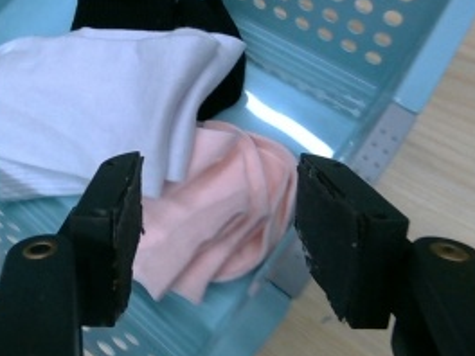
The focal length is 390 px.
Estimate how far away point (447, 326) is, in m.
0.052
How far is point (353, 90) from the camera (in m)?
0.228
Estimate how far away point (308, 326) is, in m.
0.194
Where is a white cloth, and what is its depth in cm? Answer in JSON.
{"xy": [94, 105], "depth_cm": 21.7}
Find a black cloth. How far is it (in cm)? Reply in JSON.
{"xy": [135, 2], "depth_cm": 25.8}
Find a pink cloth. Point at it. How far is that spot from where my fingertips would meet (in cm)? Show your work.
Where the fingertips would meet: pixel (215, 180), depth ≈ 11.2 cm
Pink cloth: pixel (209, 232), depth ≈ 19.2 cm
Forward = object depth - fingertip depth = 19.2 - 11.2 = 8.0 cm
Right of the fingertips ≈ 0.3 cm
Down from the fingertips ≈ 3.0 cm
Distance = √(forward² + right² + down²) = √(8.0² + 0.3² + 3.0²) = 8.5 cm
